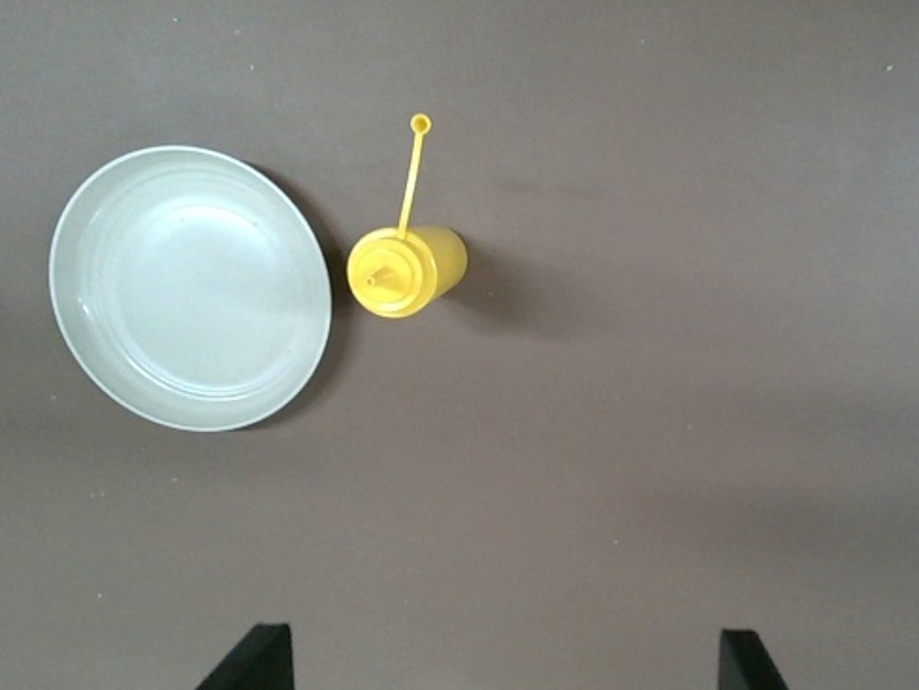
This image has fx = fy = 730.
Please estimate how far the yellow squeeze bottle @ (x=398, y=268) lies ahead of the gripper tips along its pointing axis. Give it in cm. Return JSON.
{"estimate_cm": 22.0}
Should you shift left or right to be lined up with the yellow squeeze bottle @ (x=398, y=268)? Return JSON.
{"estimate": "left"}
